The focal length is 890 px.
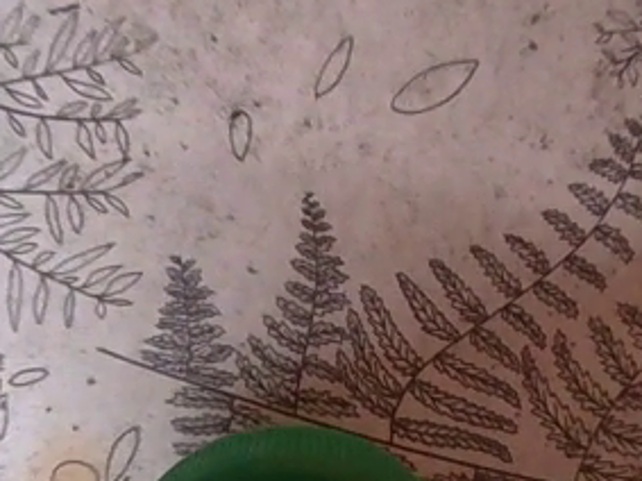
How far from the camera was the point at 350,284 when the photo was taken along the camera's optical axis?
0.12 metres

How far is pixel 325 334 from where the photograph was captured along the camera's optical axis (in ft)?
0.39

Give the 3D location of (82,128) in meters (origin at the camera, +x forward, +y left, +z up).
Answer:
(0.118, 0.032, 0.015)

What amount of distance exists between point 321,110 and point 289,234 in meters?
0.02

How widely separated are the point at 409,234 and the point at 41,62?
0.06m

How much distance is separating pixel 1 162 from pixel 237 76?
0.03 m

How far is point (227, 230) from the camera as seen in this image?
0.386ft

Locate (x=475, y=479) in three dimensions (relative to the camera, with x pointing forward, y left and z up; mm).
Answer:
(117, -20, -32)

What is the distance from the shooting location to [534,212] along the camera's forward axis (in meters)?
0.12

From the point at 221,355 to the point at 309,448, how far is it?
0.03 m

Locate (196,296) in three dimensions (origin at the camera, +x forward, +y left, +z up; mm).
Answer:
(117, 17, -7)

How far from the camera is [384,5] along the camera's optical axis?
0.12 m

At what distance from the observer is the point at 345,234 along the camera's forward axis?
0.12 m

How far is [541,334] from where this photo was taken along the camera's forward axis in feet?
0.39

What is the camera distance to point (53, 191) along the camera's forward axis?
118 mm

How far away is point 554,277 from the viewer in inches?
4.64

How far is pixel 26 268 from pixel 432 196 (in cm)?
5.5
